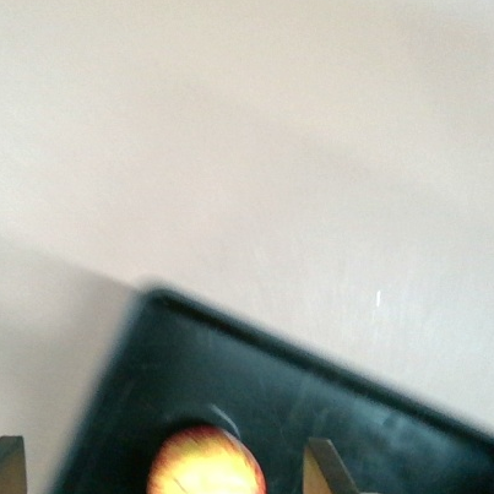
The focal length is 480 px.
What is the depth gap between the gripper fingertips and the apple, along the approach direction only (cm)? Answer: 9.3
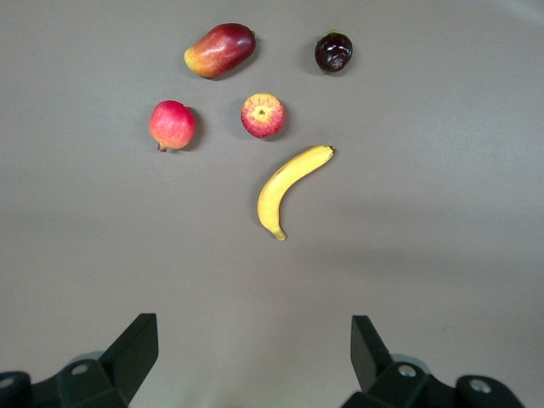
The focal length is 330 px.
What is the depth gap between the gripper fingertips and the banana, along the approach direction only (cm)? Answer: 41.4
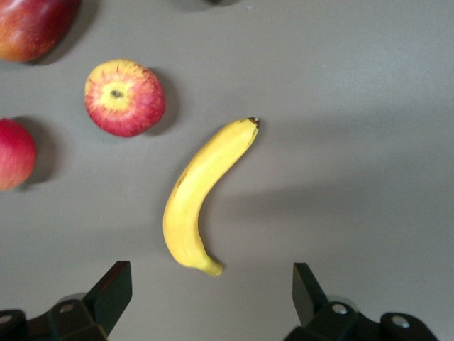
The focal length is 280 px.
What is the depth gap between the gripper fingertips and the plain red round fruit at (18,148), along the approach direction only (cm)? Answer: 11.8
